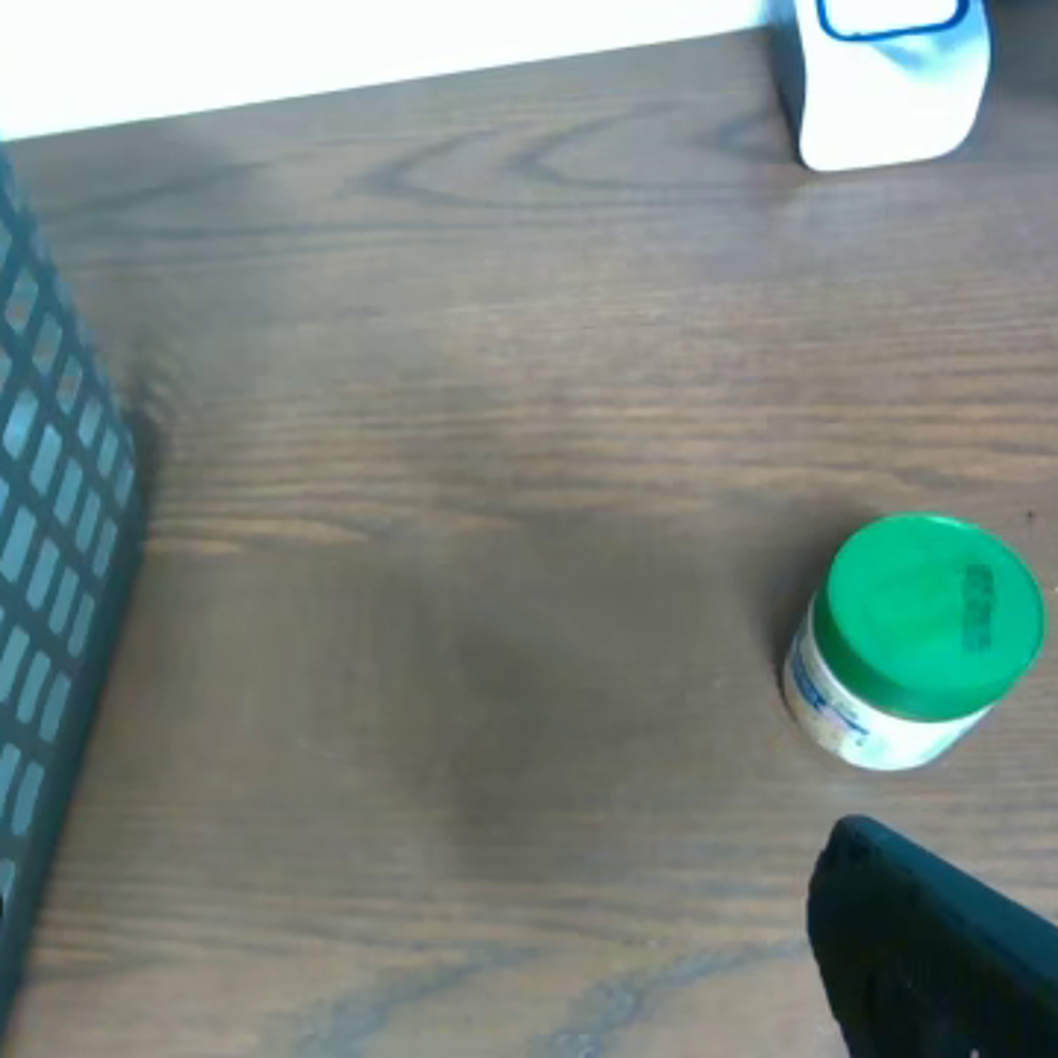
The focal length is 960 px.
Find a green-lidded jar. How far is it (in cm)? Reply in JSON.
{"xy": [915, 645], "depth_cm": 29.6}
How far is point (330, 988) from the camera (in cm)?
35.6
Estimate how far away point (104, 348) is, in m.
0.542
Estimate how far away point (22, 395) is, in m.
0.334
